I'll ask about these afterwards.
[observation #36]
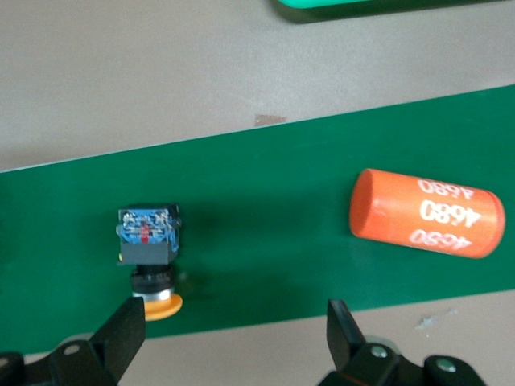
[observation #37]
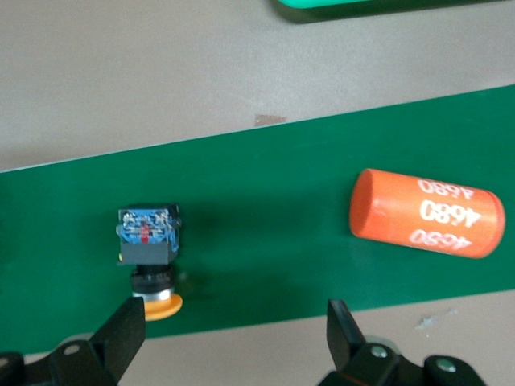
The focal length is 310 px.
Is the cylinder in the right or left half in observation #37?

right

